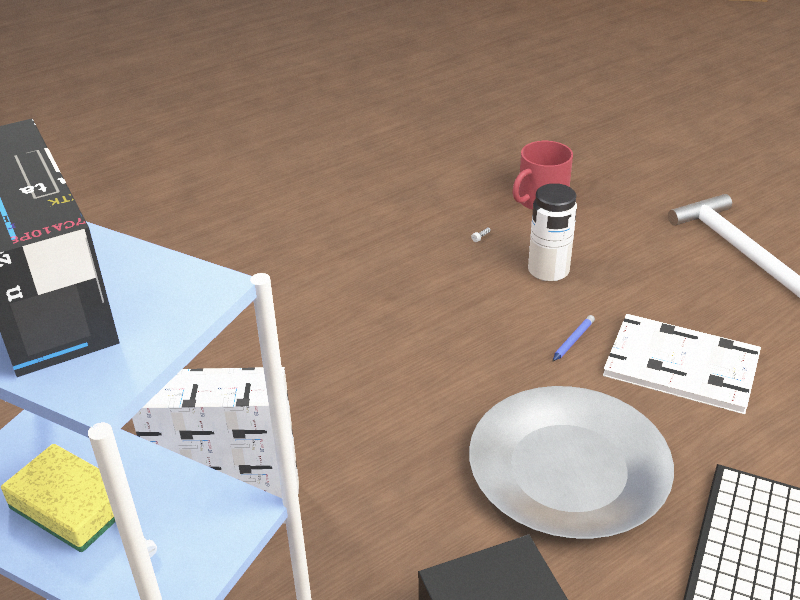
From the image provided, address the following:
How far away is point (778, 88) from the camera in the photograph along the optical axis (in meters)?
1.958

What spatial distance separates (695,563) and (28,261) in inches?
31.13

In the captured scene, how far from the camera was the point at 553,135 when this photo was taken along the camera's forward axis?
71.75 inches

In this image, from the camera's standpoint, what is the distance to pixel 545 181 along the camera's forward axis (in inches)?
62.26

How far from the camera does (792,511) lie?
1095 millimetres

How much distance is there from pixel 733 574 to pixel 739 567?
1.3cm

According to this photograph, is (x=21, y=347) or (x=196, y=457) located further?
(x=196, y=457)

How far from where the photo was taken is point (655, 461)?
3.801ft

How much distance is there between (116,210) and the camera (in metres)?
1.645

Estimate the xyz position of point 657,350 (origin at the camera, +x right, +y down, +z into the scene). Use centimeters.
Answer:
(35.4, 7.0, 132.0)

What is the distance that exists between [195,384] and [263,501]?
239 mm

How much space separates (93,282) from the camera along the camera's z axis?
0.584 m

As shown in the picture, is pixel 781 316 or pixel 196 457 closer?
pixel 196 457

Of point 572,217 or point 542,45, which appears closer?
point 572,217

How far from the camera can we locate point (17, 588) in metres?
1.053

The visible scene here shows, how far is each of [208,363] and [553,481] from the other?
504mm

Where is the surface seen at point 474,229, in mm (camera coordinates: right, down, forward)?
(123, -116, 1581)
